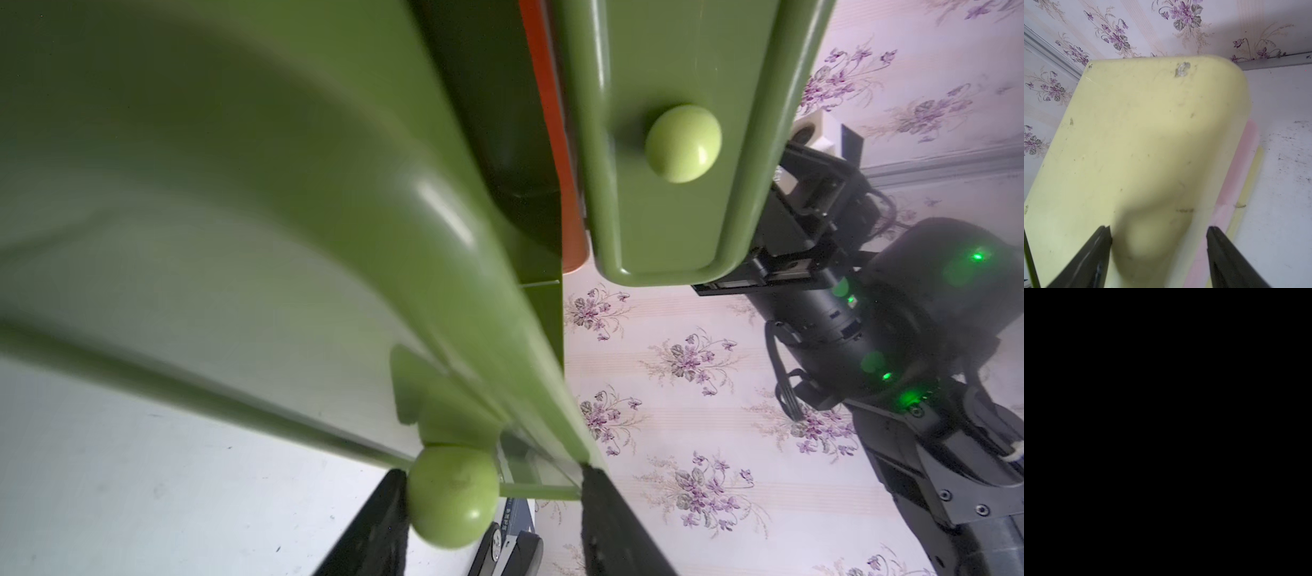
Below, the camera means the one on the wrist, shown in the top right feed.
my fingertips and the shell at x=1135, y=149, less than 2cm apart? No
